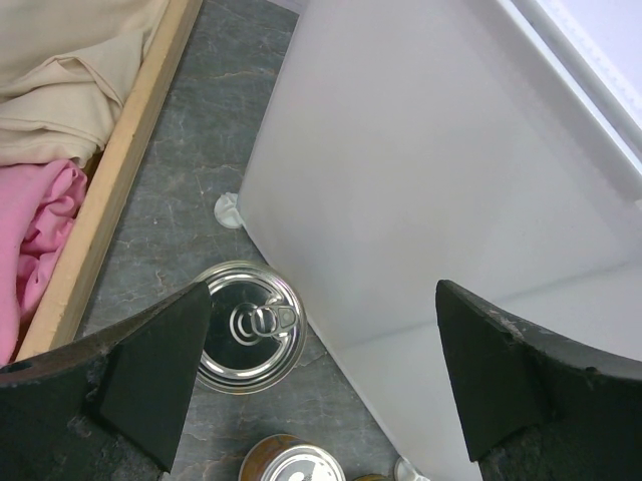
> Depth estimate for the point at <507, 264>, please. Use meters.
Around 0.165 meters.
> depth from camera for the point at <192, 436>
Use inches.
Around 12.3 inches.
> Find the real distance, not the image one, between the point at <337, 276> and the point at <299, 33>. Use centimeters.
Around 15.9 centimeters.
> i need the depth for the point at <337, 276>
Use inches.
Around 11.2 inches.
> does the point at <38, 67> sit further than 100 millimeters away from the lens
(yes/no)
Yes.
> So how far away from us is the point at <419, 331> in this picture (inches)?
Around 9.4 inches.
